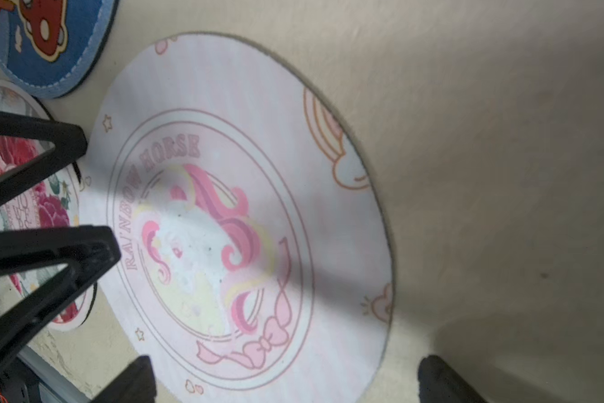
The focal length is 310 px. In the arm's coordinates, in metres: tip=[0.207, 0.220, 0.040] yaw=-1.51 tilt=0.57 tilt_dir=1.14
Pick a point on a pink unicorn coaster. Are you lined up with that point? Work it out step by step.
Pink unicorn coaster: at (243, 237)
Spot straight below the gripper: (326, 328)
Error right in the image: about -0.038 m
Error up in the image: about 0.029 m
Image right, in the arm's axes = (cos(yaw), sin(yaw)) = (cos(-1.51), sin(-1.51)) = (0.061, -0.998)
Image up, in the arm's axes = (-sin(yaw), cos(yaw)) = (0.998, 0.061)
Move = error right * image right + error up * image up = -0.038 * (0.061, -0.998) + 0.029 * (0.998, 0.061) = (0.027, 0.040) m
Goal = tip + move = (0.207, 0.220) + (0.027, 0.040) = (0.234, 0.260) m
Distance to move = sqrt(0.027^2 + 0.040^2) = 0.048 m
Lined up (within 0.02 m)? 0.048 >= 0.02, so no
